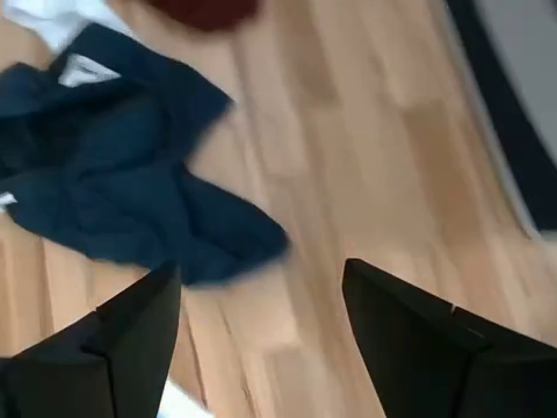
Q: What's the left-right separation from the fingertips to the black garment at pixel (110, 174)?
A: left by 11.0 cm
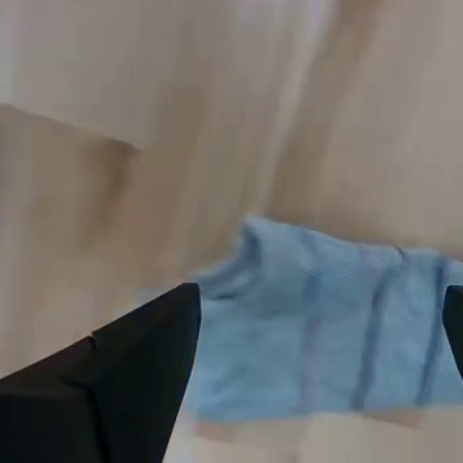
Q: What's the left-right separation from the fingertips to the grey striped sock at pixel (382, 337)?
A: right by 2.9 cm
